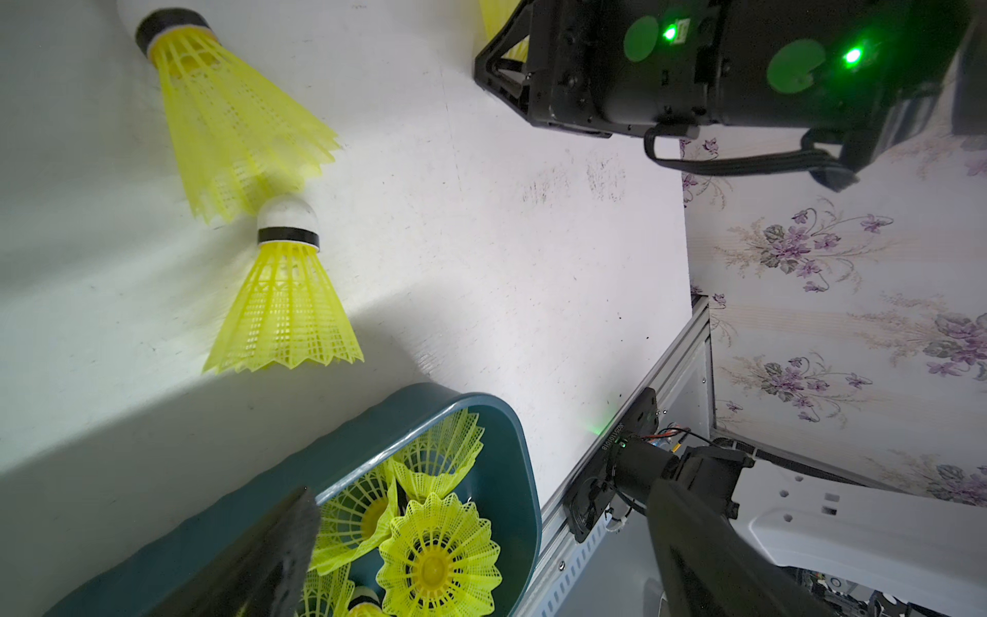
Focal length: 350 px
[request] In the gripper's frame of reference, is the dark teal storage box @ (128, 590) up or down from the jaws' axis, and how much?
[reply] 6.3 centimeters down
[request] The shuttlecock @ (286, 324) within 8 centimeters of the fingers' ends? (Y/N)
[reply] N
[request] The dark teal storage box @ (128, 590): how far in front of the fingers, along the direction the hand points?
[reply] 0.9 centimeters
